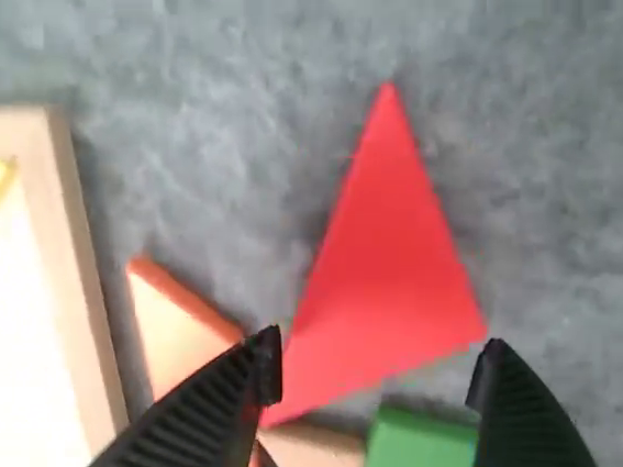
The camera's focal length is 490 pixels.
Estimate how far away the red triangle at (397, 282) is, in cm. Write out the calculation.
Real span ≈ 4.8 cm
Edge pixels: (317, 252), (482, 315)
Apparent span = √((482 - 317)² + (315 - 252)²) = 177 px
Depth = focal length × real span / apparent span = 490 × 4.8 / 177 = 13.3 cm
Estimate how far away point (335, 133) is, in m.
0.122
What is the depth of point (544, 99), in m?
0.117
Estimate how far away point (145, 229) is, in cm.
13.2
